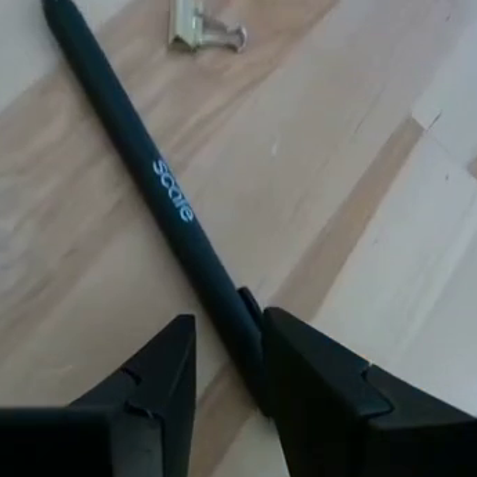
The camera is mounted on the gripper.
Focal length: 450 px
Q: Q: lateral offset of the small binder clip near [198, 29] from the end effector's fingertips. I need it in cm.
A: 0.9 left
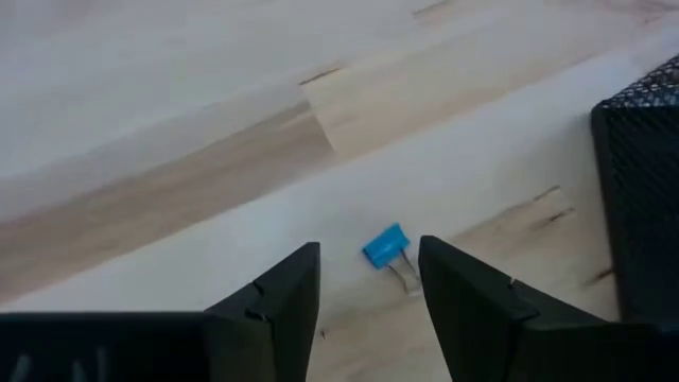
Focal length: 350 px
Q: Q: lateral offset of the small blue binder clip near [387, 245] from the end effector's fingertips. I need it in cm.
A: 0.7 right
